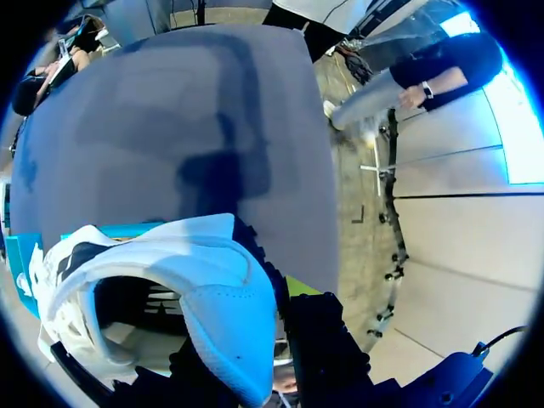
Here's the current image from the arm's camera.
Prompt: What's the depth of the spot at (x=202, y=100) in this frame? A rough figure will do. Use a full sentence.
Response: The photo places the spot at (x=202, y=100) at a depth of 0.35 meters.

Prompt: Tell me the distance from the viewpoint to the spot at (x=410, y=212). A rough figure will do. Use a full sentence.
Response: As far as I can tell, the spot at (x=410, y=212) is 1.18 meters from the camera.

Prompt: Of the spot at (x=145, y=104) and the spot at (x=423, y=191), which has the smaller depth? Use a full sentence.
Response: In the comparison between the spot at (x=145, y=104) and the spot at (x=423, y=191), the closer to the camera is the spot at (x=145, y=104).

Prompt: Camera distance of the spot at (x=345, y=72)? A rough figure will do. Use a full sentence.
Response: Relative to the camera, the spot at (x=345, y=72) sits at a depth of 1.31 meters.

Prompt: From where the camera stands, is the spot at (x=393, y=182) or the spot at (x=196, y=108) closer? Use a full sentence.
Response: Out of the spot at (x=393, y=182) and the spot at (x=196, y=108), closest to the camera is the spot at (x=196, y=108).

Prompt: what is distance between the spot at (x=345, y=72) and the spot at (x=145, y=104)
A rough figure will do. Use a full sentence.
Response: The estimated distance from the spot at (x=145, y=104) to the spot at (x=345, y=72) is 1.83 meters.

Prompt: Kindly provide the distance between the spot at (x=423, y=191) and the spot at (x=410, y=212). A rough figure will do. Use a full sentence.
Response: The spot at (x=423, y=191) and the spot at (x=410, y=212) sit about 0.25 meters from each other.

